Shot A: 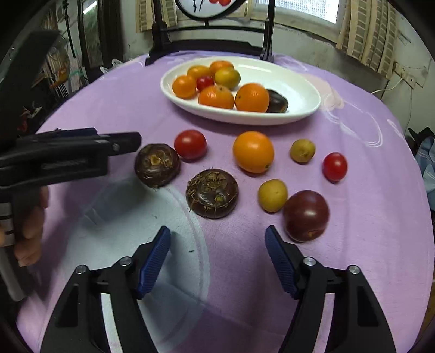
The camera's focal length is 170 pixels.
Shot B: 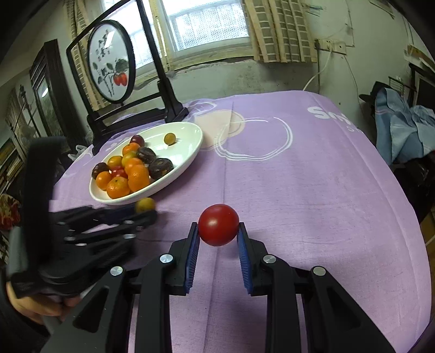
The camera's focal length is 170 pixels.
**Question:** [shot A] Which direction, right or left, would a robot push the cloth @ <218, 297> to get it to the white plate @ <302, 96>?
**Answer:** right

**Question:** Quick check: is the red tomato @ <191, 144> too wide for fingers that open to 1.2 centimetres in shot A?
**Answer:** Yes.

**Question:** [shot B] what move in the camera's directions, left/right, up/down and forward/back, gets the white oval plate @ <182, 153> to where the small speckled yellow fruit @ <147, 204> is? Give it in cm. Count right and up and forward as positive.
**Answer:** [-1.7, -8.3, -12.2]

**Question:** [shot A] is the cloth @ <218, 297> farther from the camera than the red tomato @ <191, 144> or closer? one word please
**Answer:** closer

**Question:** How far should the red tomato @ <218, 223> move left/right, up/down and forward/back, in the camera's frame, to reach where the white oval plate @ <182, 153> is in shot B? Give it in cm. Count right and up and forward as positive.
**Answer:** [-6.9, 8.5, 20.5]

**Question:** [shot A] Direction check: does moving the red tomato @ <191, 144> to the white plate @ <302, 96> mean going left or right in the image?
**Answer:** right

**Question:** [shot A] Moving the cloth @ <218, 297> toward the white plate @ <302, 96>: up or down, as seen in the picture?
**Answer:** up

